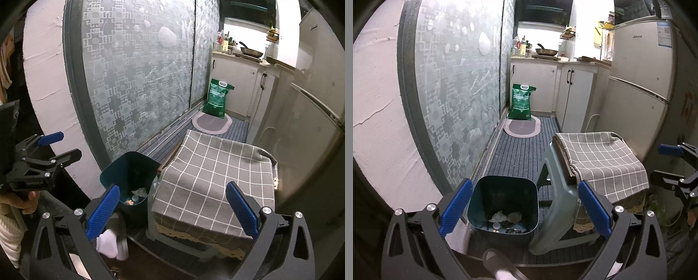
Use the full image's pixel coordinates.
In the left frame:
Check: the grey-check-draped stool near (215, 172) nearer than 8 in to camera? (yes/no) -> no
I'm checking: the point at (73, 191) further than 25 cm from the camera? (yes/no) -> yes
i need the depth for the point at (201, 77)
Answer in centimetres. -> 132.7 cm
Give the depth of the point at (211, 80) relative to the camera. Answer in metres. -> 1.326 m
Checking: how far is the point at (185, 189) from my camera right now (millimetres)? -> 254 mm
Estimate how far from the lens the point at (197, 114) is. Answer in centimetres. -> 143.1 cm
